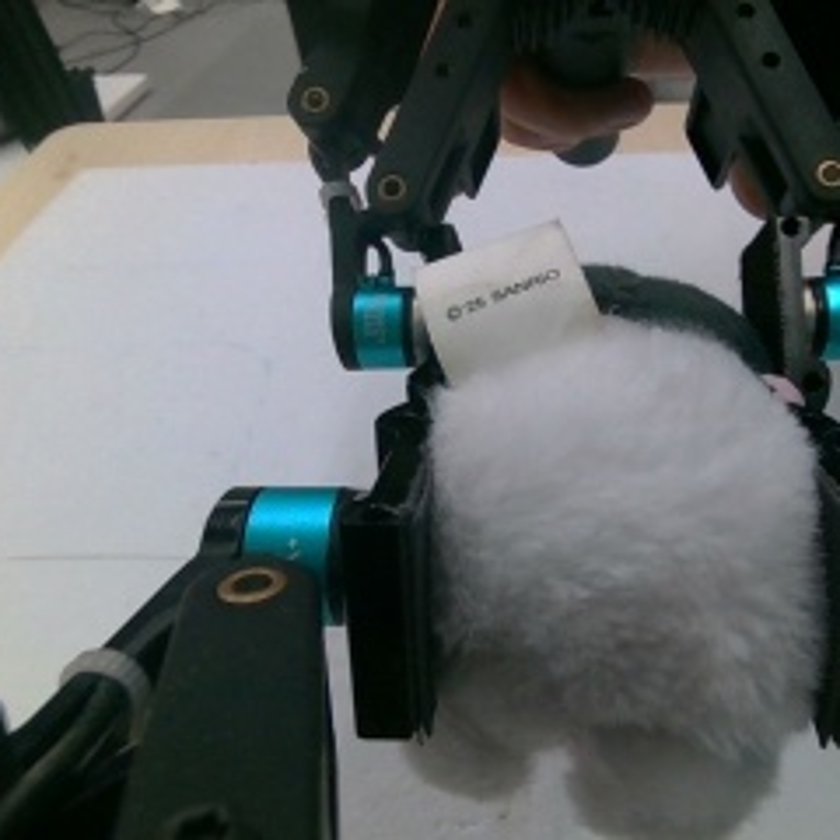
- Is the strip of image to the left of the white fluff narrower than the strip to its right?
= no
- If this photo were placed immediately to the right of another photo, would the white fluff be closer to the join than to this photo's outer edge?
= no
